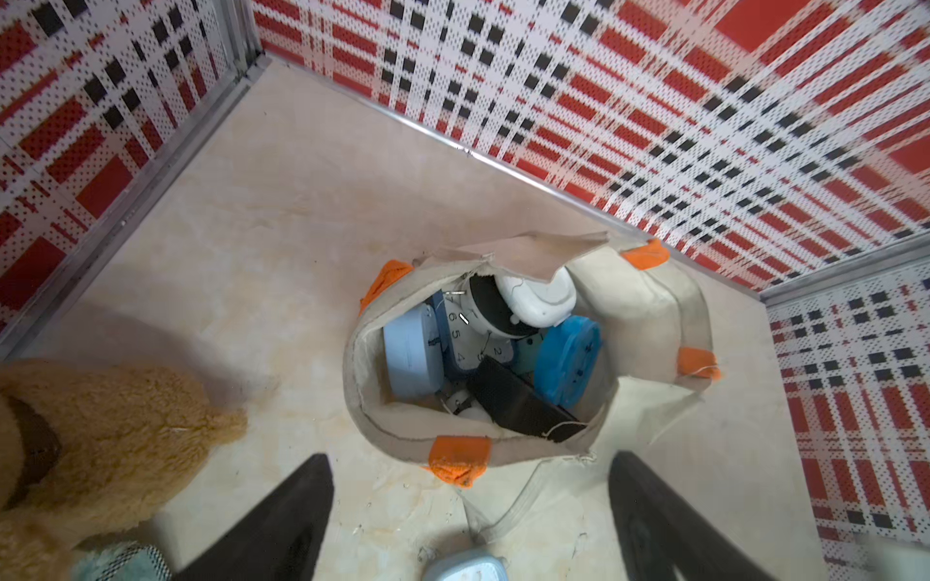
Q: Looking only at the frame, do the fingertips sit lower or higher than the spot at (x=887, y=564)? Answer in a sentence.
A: The fingertips are higher in the frame.
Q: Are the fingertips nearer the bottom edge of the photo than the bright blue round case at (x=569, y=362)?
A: Yes.
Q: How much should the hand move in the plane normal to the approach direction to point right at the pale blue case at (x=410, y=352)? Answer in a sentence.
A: The sideways and vertical offset from the gripper's axis to the pale blue case at (x=410, y=352) is 58 mm left and 110 mm down.
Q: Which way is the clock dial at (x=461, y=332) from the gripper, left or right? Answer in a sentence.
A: The clock dial at (x=461, y=332) lies to the gripper's left.
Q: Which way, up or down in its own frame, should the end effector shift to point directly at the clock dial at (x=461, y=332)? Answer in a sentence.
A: To aim directly at the clock dial at (x=461, y=332), the end effector must shift, in its own frame, down.
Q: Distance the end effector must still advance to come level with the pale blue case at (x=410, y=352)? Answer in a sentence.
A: Ignoring sideways offset, the pale blue case at (x=410, y=352) is ahead of the fingertips along the gripper's axis by 197 mm.
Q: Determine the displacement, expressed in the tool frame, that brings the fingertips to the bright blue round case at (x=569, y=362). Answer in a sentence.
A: The hand-frame displacement from the fingertips to the bright blue round case at (x=569, y=362) is 110 mm right, 146 mm down and 226 mm forward.
